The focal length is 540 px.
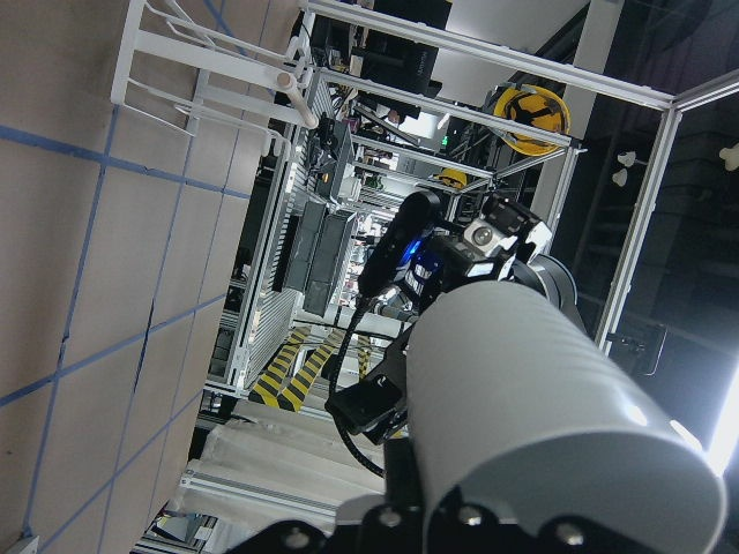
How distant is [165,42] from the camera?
53.6 centimetres

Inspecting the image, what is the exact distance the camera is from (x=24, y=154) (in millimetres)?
438

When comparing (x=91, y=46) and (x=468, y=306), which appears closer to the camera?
(x=468, y=306)

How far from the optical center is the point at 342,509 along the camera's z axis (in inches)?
5.01

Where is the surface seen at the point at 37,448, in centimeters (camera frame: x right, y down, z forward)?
(-36.7, 18.5, 58.4)

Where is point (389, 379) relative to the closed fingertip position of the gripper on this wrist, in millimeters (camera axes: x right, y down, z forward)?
(-3, -4, 127)

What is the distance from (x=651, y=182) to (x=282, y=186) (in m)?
1.097

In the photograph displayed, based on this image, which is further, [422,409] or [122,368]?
[122,368]

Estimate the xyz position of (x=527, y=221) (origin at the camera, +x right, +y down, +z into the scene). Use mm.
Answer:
(71, -27, 245)

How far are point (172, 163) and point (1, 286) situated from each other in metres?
0.344

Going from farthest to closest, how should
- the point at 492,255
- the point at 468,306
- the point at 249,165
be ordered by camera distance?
1. the point at 249,165
2. the point at 492,255
3. the point at 468,306

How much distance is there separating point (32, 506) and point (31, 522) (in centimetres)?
2.3

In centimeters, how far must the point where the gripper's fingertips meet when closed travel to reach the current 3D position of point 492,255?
11.2

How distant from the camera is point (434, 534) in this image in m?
0.108

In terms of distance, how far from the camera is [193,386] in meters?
1.214

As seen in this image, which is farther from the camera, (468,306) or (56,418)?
(56,418)

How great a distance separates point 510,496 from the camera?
0.117m

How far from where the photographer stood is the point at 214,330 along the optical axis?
4.190 ft

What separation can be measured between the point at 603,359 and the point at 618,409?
2.8cm

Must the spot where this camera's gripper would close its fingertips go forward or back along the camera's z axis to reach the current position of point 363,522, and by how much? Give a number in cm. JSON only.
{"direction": "back", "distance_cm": 4.8}

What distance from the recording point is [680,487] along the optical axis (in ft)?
0.382

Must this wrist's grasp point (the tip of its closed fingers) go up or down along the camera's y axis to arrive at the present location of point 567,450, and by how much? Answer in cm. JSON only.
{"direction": "up", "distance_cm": 2.2}

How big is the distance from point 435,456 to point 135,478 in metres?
0.995

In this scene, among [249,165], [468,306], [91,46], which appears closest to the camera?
[468,306]

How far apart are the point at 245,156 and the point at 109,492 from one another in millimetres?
679

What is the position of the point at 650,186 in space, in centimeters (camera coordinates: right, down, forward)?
(65.0, -21.7, 125.2)

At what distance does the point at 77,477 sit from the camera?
713mm
